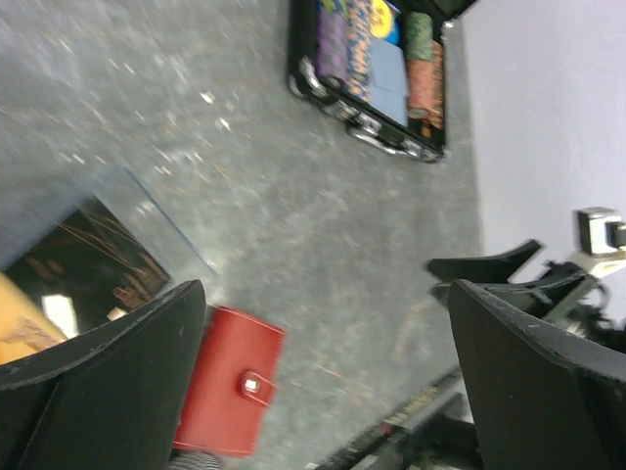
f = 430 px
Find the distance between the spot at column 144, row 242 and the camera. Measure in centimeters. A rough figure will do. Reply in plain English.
The camera is 31 cm from the spot at column 144, row 242.
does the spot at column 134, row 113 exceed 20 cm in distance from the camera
Yes.
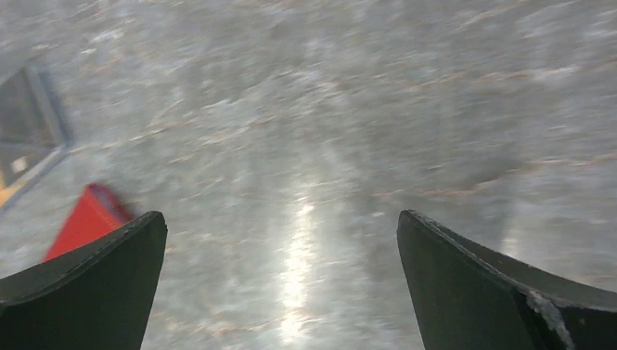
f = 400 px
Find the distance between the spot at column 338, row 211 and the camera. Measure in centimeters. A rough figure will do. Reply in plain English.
The camera is 24 cm from the spot at column 338, row 211.
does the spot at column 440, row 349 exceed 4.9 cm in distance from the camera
Yes.
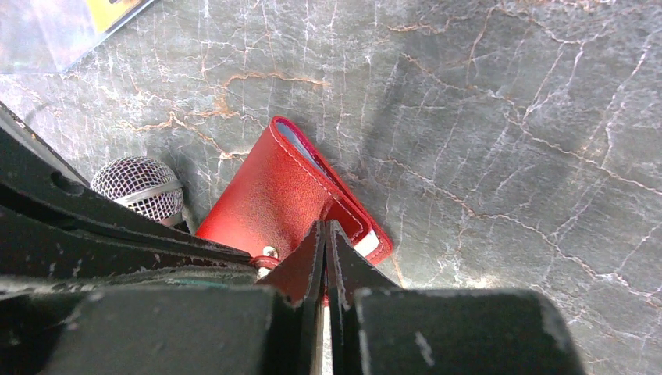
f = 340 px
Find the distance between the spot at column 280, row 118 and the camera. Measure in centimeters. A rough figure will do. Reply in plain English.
The camera is 16 cm from the spot at column 280, row 118.
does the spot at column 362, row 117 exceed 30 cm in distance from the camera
No.
